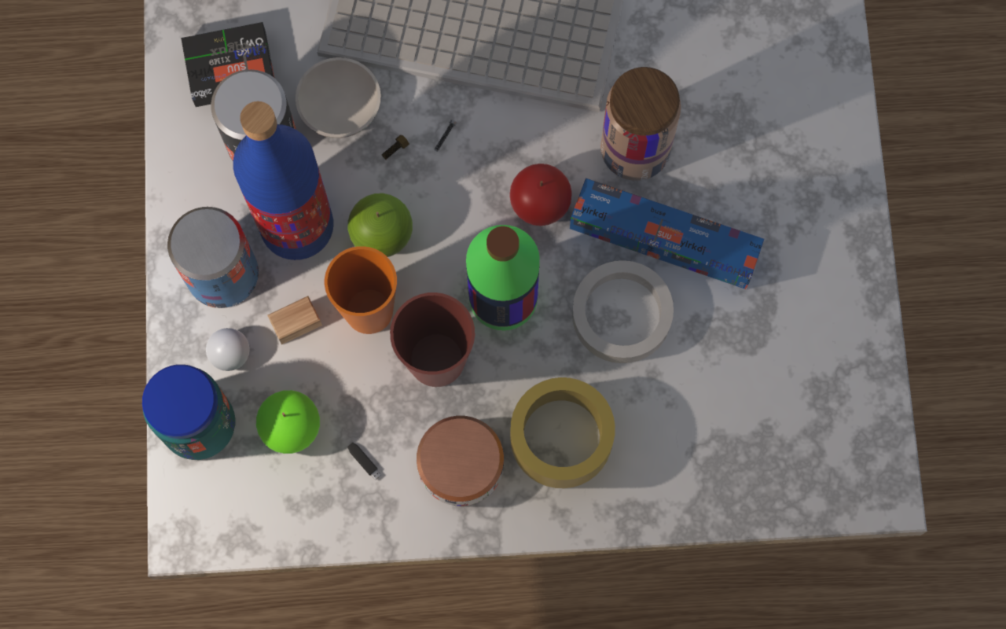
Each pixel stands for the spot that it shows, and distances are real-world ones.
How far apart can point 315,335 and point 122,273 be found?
0.836 m

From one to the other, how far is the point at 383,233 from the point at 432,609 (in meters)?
0.818

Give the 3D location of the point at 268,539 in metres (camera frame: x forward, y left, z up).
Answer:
(1.773, 0.229, -0.220)

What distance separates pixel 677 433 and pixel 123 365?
102.8 centimetres

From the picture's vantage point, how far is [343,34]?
1893mm

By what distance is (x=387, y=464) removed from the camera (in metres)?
1.792

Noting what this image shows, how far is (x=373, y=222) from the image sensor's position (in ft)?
5.889

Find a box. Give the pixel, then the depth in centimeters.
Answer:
(223, 57), 187.6 centimeters

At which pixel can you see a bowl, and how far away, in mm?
[338, 97], 1889 mm

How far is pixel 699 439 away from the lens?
1798 millimetres

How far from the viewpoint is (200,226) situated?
174.1 centimetres

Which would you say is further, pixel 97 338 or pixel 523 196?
pixel 97 338

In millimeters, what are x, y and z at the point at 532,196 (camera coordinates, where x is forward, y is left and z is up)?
(1805, -29, 118)

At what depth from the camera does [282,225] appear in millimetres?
1736

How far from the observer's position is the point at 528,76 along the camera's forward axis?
1.880 metres

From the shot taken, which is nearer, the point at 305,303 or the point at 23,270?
the point at 305,303

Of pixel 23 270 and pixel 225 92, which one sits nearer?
pixel 225 92

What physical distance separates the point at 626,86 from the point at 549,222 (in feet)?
0.547

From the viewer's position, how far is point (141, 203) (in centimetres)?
260.8
